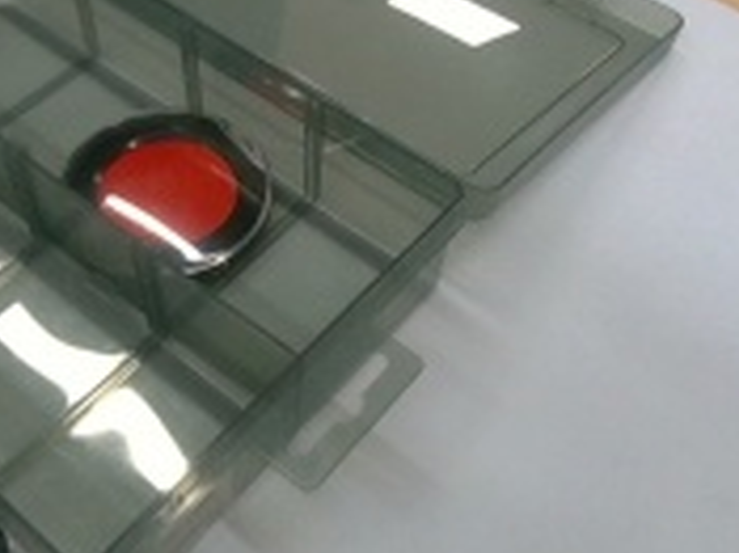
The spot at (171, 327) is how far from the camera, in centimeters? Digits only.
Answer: 24.0
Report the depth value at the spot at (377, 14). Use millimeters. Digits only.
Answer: 331
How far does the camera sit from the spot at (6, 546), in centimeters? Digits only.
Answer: 19.9
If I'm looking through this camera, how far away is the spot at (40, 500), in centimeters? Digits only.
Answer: 21.9
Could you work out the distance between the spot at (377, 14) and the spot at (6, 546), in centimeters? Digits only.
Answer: 21.9
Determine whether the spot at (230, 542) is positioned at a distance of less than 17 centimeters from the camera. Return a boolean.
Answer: False
